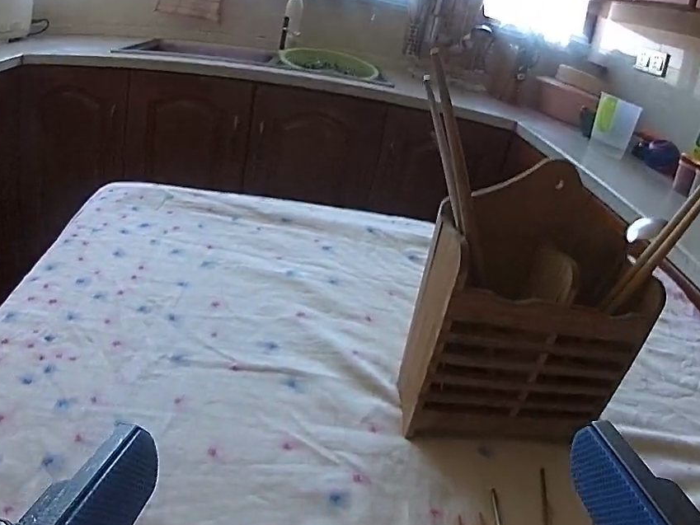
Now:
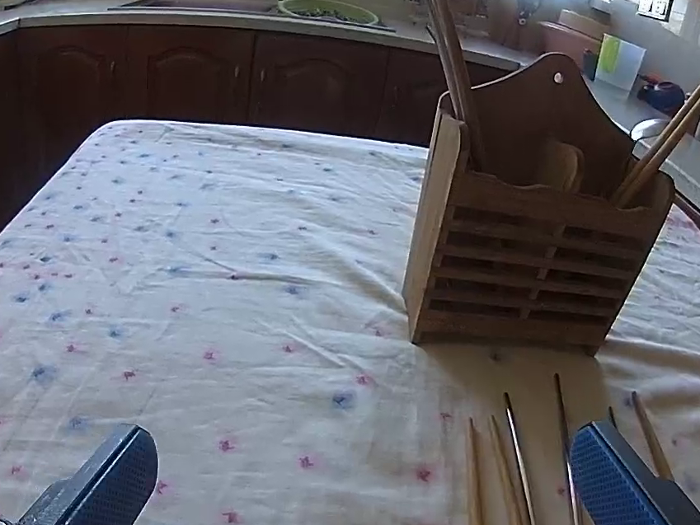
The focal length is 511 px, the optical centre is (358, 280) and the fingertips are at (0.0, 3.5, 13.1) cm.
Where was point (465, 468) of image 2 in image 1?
out of view
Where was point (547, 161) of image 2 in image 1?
[542, 269]
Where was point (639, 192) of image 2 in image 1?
[630, 297]
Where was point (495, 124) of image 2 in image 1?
[493, 231]
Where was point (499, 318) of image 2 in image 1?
[489, 417]
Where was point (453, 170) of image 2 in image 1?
[451, 287]
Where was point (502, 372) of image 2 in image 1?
[490, 467]
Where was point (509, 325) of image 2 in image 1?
[499, 422]
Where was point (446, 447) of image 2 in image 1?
out of view
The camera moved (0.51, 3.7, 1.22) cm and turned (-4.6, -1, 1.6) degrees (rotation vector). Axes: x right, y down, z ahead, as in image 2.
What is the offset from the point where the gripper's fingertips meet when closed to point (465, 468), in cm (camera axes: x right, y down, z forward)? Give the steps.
In image 1: out of view, so can't triangulate
Estimated depth ≈ 24.0 cm
Right of the camera ≈ 5.4 cm
Down from the camera ≈ 9.4 cm
From the fingertips = (right, down, depth) − fingertips = (5.4, 9.4, 24.0) − (0.0, 3.5, 13.1) = (5.4, 5.9, 10.9) cm
Would the fingertips close on that exact spot? no
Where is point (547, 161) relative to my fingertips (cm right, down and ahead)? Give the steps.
In image 1: (542, 269)
Lens distortion: too large to triangulate
Estimated depth ≈ 29.0 cm
Right of the camera ≈ 11.5 cm
Down from the camera ≈ -7.2 cm
From the fingertips = (right, down, depth) − fingertips = (11.5, -7.2, 29.0) − (0.0, 3.5, 13.1) = (11.5, -10.7, 15.9) cm
Would the fingertips close on that exact spot? no
